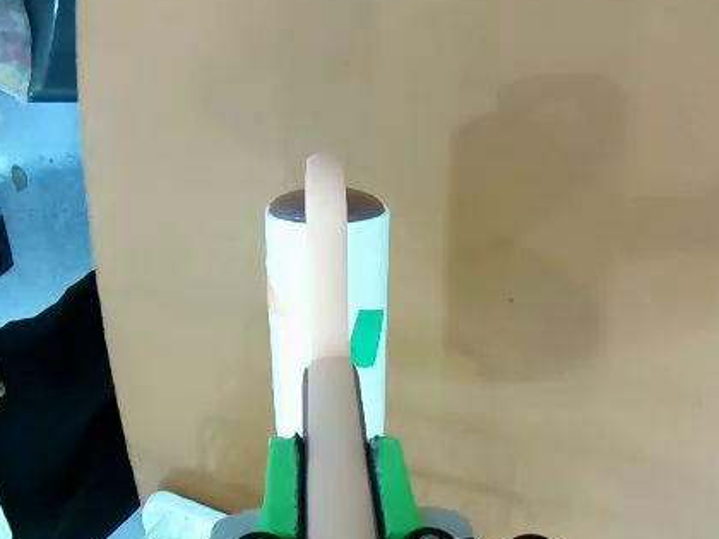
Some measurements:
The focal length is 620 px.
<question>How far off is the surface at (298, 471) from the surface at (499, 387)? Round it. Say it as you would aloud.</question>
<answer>eight inches</answer>
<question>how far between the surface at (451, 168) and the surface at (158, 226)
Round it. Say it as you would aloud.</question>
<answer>seven inches</answer>
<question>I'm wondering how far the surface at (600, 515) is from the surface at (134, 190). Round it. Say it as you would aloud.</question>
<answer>thirteen inches</answer>
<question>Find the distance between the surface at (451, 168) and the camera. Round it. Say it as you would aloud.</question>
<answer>eleven inches</answer>
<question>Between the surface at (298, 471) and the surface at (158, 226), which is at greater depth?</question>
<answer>the surface at (158, 226)</answer>
